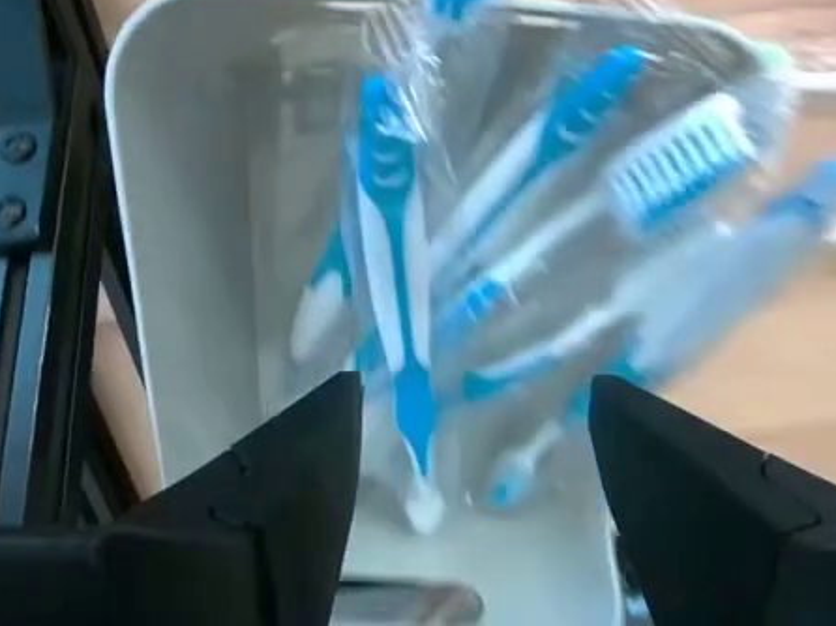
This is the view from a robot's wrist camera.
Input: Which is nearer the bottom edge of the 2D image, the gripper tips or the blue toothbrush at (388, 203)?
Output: The gripper tips are nearer the bottom of the 2D image than the blue toothbrush at (388, 203).
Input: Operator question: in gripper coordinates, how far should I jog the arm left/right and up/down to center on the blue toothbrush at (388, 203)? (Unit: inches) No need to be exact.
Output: Left 1 inch / up 1 inch.
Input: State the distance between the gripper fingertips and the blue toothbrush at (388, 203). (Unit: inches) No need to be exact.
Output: Approx. 2 inches.
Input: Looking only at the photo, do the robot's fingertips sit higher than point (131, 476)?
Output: Yes.
